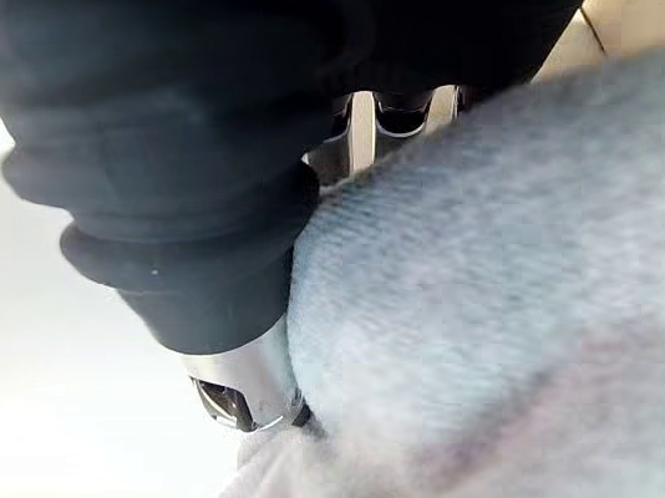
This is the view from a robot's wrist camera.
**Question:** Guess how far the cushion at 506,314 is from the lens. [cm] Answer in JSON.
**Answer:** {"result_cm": 5.5}

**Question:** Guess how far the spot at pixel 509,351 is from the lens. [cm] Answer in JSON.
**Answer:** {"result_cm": 5.5}

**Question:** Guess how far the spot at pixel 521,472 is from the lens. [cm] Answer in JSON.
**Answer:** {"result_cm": 4.7}

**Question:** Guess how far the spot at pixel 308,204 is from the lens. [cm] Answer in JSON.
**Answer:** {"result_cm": 6.1}

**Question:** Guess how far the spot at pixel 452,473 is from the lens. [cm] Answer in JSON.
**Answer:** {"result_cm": 5.5}

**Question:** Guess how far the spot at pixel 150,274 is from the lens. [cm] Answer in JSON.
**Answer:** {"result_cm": 5.3}

